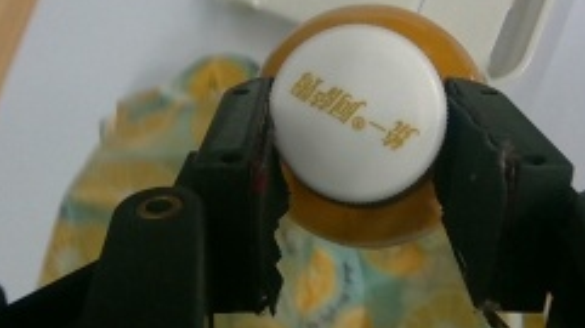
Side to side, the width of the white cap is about 3.1 cm.
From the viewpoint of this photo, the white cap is 9.5 cm away.
